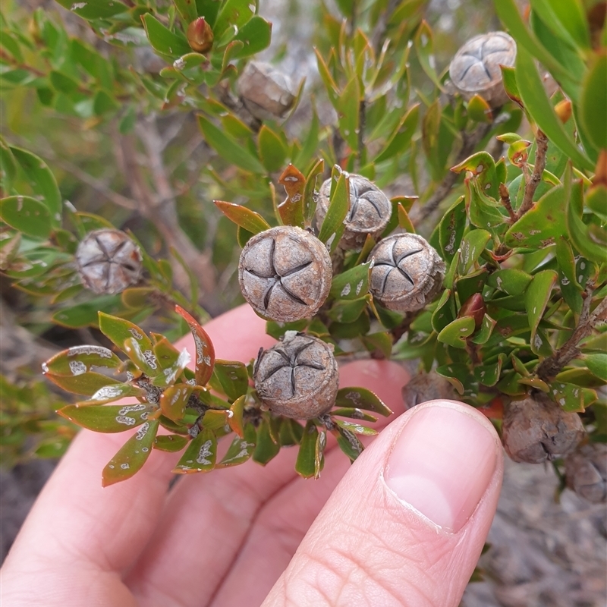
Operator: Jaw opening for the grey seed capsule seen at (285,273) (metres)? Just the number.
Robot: 0.014
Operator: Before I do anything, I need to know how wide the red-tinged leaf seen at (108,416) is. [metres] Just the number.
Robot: 0.004
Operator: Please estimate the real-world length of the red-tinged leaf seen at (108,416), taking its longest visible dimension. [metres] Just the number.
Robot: 0.014
